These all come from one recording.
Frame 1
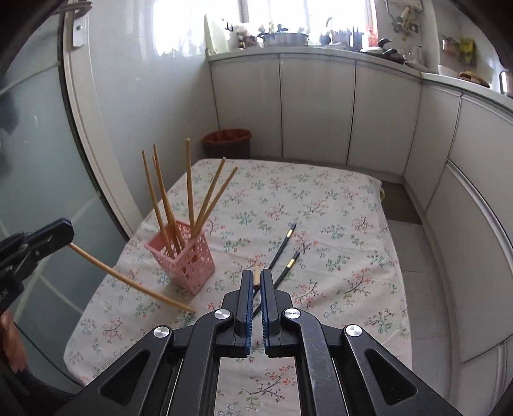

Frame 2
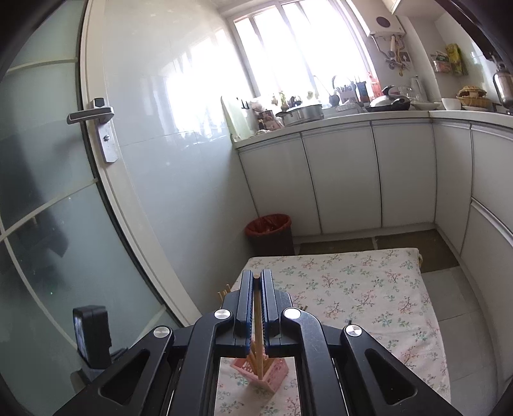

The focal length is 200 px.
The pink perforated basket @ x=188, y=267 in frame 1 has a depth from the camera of 285 millimeters.
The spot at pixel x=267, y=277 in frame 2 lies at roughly 112 millimeters from the camera.
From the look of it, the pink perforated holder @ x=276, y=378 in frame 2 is 296 millimeters from the camera.
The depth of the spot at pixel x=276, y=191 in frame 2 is 1191 millimeters.
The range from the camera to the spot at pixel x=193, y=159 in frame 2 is 794 millimeters.
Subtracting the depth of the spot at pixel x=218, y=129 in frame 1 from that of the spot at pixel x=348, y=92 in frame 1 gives -351 millimeters.
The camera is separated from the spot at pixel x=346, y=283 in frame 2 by 516 millimeters.
